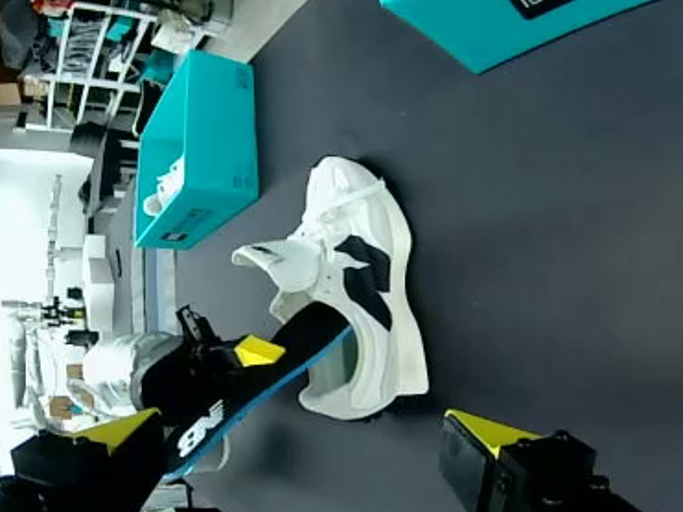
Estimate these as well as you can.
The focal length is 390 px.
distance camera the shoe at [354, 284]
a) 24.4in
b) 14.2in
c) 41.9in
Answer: b)
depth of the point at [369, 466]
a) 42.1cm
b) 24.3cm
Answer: a)
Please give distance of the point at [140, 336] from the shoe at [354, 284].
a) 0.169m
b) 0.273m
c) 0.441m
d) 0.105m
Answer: b)
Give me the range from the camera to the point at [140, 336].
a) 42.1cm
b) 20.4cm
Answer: a)
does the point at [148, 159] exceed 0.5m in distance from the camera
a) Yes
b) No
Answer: a)
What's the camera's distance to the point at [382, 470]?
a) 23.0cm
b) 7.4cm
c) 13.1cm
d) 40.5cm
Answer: d)
